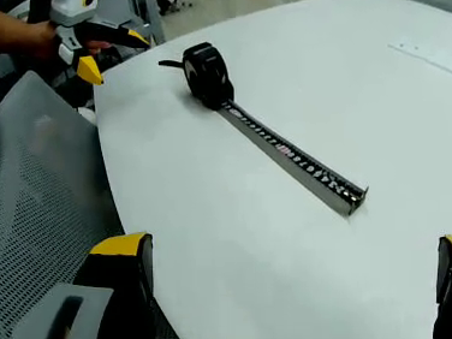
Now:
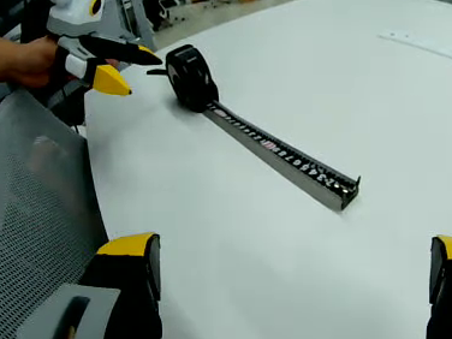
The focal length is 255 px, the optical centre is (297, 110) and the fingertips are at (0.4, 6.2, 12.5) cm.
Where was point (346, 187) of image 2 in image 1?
[354, 195]
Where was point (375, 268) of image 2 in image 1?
[377, 271]
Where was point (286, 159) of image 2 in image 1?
[300, 164]
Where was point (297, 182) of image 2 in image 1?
[309, 186]
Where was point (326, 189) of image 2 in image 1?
[336, 196]
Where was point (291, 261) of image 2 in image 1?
[296, 263]
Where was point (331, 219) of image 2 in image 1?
[338, 224]
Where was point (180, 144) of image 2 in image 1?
[195, 141]
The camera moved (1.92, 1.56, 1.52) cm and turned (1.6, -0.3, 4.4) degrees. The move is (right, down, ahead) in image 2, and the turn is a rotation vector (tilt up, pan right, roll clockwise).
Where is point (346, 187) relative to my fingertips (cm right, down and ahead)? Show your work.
Match in image 1: (354, 195)
Lens distortion: too large to triangulate
Depth ≈ 20.3 cm
Right of the camera ≈ 4.1 cm
Down from the camera ≈ 6.4 cm
Offset = (right, down, depth) − fingertips = (4.1, 6.4, 20.3) − (0.4, 6.2, 12.5) = (3.7, 0.2, 7.8) cm
Between the fingers? no
